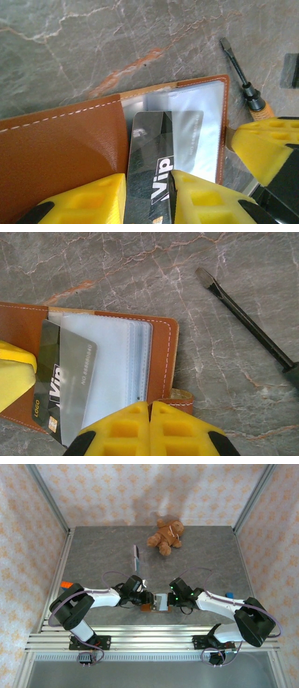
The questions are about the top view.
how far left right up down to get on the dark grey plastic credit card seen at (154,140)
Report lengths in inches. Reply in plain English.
I'd say 0.1 inches to the right and 0.7 inches up.
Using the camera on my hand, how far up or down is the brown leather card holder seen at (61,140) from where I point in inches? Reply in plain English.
Move 1.3 inches up.
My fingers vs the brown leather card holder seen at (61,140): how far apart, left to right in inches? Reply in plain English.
Probably 1.3 inches to the left.
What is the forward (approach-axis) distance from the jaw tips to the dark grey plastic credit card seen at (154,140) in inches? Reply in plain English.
Estimated 0.4 inches.
